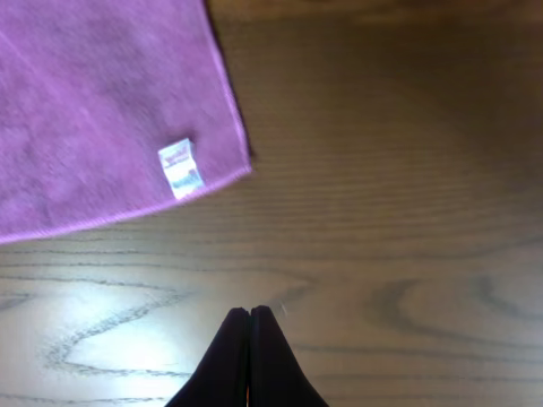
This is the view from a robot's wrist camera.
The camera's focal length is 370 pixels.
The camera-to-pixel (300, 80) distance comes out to 25 cm.
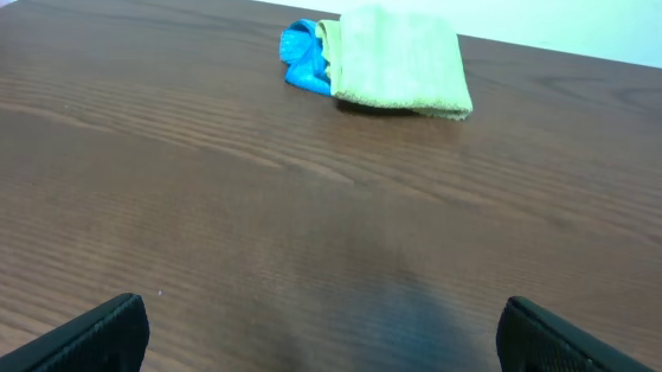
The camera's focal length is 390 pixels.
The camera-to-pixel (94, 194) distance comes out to 29 cm.
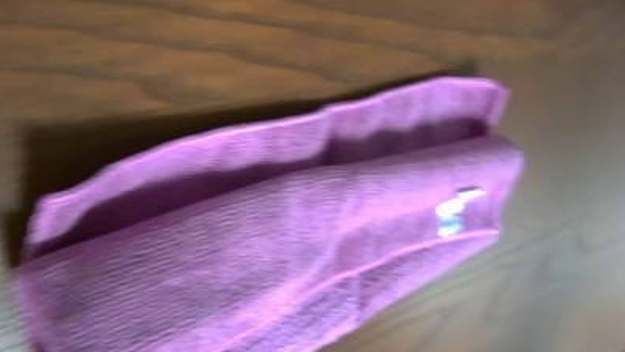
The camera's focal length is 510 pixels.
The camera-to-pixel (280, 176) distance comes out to 24 cm.
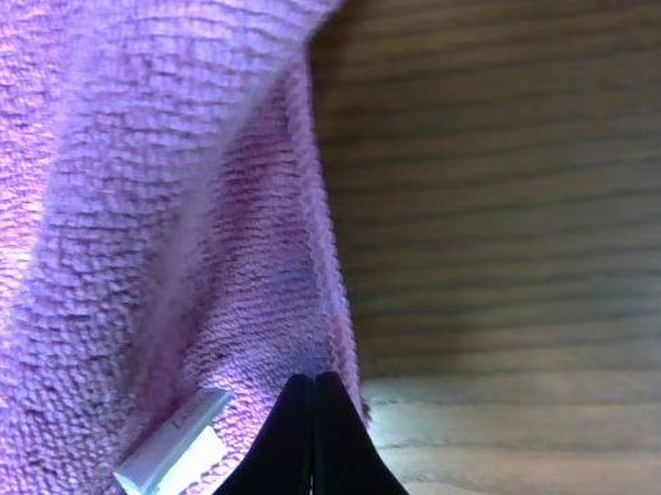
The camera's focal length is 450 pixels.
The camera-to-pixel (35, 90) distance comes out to 8 cm.
